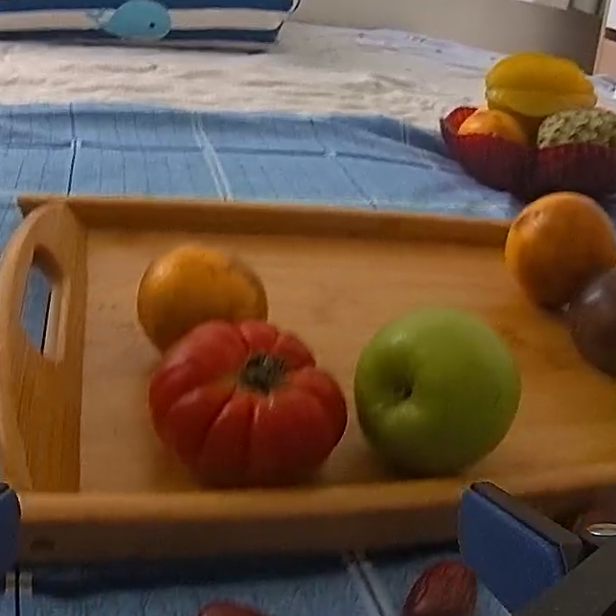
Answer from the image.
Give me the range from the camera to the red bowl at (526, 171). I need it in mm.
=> about 591 millimeters
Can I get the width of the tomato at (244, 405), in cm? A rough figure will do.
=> about 6 centimeters
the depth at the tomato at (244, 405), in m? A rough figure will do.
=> about 0.22 meters
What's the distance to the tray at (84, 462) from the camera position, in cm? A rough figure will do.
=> about 24 centimeters
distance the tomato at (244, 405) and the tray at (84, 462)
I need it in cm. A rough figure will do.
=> about 6 centimeters
